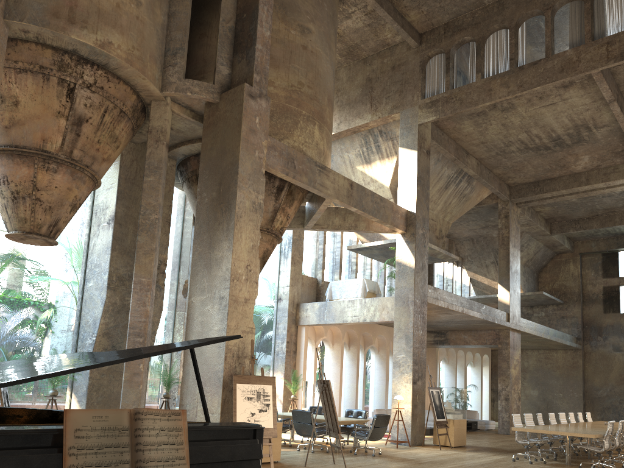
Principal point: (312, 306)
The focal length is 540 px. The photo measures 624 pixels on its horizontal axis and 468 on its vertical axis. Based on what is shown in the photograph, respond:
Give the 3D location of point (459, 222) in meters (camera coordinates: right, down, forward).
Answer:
(6.46, -3.70, 23.51)

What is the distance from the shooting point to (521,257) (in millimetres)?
26086

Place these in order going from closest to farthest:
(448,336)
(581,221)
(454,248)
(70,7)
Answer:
1. (70,7)
2. (448,336)
3. (581,221)
4. (454,248)

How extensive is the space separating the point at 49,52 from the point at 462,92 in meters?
10.2

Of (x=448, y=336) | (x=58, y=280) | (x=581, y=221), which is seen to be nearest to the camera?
(x=448, y=336)

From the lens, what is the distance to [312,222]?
1423 centimetres

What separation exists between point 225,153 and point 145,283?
2618mm

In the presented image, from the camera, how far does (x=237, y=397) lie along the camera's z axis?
8133 mm

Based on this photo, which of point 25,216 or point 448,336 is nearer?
point 25,216

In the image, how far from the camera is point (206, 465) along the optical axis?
1.73 metres

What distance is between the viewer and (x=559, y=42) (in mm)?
18601

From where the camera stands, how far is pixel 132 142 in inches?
449

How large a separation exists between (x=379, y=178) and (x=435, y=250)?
315cm

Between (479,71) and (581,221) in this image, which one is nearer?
(479,71)

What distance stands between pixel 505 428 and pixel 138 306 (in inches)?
591

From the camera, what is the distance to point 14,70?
26.7 ft

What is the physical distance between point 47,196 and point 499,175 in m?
15.9

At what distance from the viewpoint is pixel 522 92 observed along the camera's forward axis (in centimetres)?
1312

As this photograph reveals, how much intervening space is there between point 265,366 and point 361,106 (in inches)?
1884

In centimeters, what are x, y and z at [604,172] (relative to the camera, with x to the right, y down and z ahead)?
(1009, -463, 1849)

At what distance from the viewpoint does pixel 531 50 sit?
19.1 metres

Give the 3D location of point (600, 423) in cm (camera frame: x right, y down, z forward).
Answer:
(836, 338, 1551)

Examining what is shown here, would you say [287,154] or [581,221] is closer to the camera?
[287,154]
